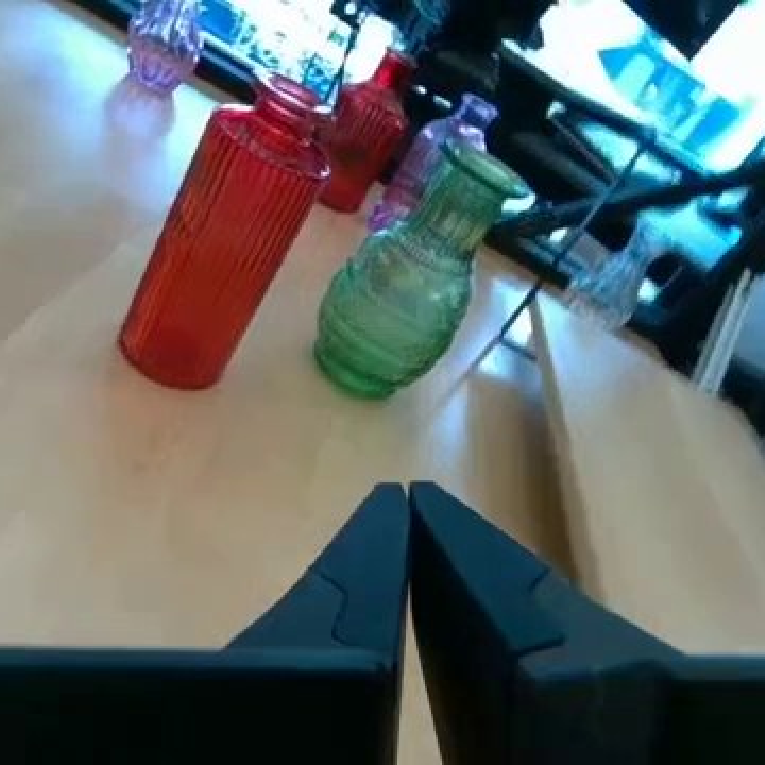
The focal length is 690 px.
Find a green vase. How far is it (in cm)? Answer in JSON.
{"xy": [396, 300], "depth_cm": 34.8}
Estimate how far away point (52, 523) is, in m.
0.23
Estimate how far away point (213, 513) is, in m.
0.27
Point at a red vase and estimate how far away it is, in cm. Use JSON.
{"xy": [258, 166], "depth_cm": 25.7}
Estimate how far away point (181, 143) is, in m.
0.52
